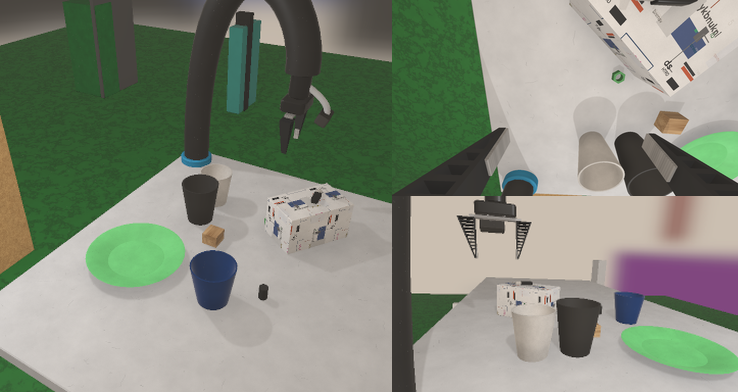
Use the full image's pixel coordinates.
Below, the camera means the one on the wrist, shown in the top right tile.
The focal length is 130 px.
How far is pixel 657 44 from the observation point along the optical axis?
13.6cm

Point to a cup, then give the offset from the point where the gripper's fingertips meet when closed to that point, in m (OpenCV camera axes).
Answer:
[598,172], offset (0.061, 0.125, 0.188)

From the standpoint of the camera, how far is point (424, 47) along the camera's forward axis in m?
0.97

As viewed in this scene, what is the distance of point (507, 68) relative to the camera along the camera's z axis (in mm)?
234

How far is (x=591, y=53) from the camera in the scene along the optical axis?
0.740 ft

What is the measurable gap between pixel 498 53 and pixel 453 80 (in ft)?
3.79

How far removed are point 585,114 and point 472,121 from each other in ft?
4.37

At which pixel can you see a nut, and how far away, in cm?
[620,79], 24.1 cm

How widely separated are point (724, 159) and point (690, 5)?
43.2 centimetres

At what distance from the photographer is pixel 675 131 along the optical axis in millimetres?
265

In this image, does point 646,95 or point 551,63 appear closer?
point 551,63

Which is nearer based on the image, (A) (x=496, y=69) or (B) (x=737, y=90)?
(A) (x=496, y=69)

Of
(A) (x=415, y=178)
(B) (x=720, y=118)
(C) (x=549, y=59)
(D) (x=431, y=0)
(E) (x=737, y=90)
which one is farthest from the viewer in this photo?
(A) (x=415, y=178)

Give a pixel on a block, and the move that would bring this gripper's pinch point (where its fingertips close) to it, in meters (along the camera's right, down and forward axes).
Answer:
[670, 122], offset (0.194, 0.022, 0.170)

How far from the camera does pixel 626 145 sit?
0.27 metres

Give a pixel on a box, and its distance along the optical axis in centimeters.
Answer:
(664,36), 13.3 centimeters

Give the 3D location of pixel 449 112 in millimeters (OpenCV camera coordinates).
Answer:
(-1031, 129, 1200)

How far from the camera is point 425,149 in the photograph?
1.38 m

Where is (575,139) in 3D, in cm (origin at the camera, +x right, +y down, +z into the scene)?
(2.3, 9.4, 30.6)

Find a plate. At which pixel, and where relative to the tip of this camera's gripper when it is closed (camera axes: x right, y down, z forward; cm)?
(717, 152), offset (36.1, 10.6, 24.0)

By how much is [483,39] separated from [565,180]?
375 mm

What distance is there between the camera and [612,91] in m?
0.26
